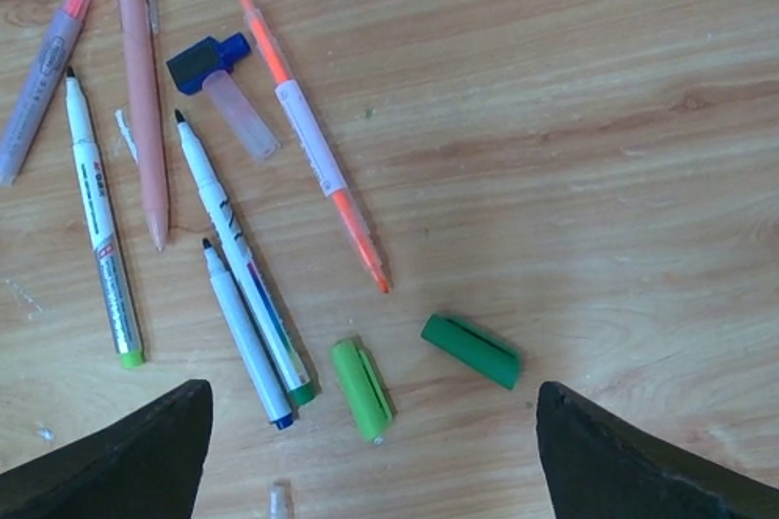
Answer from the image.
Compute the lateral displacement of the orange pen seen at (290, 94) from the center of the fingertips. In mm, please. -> left: 29 mm
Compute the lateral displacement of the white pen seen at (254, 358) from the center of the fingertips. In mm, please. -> left: 46 mm
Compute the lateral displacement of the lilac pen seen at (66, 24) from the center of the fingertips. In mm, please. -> left: 127 mm
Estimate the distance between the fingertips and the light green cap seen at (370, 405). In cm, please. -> 10 cm
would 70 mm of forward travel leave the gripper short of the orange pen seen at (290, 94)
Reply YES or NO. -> YES
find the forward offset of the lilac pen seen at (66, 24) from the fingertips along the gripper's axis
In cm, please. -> 18 cm
